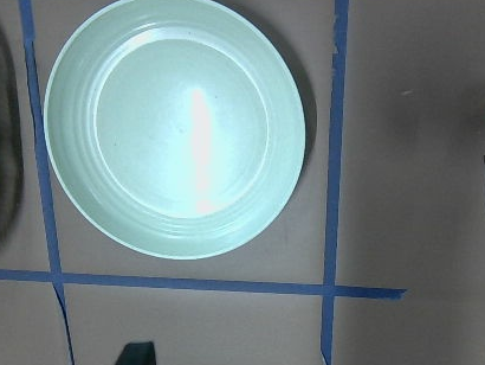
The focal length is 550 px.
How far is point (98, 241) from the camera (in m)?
0.472
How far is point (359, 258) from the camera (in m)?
0.454
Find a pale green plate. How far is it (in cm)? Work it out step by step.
Location: (175, 138)
Edge pixels: (45, 125), (304, 125)
Size in the image = 304 − 45 = 259 px
Real size ≈ 19.7 cm
Depth = focal length × real size / size in the image = 550 × 19.7 / 259 = 41.8 cm
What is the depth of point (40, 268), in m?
0.486
